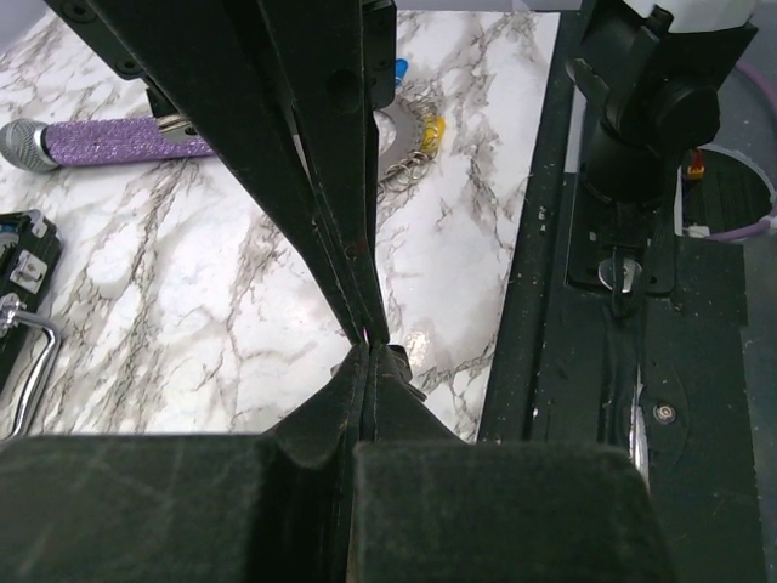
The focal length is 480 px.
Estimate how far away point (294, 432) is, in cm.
8.1
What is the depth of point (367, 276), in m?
0.136
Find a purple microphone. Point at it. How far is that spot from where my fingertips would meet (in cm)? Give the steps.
Where the fingertips would meet: pixel (371, 357), depth ≈ 14.9 cm
Purple microphone: pixel (37, 146), depth ≈ 45.3 cm
Ahead = object depth − fingertip depth = 45.3 − 14.9 = 30.4 cm
Right of the fingertips ≈ -33.5 cm
Down from the fingertips ≈ -16.4 cm
Straight-line distance = √(ahead² + right² + down²) = √(30.4² + (-33.5)² + (-16.4)²) = 48.1 cm
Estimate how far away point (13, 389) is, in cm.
35.7
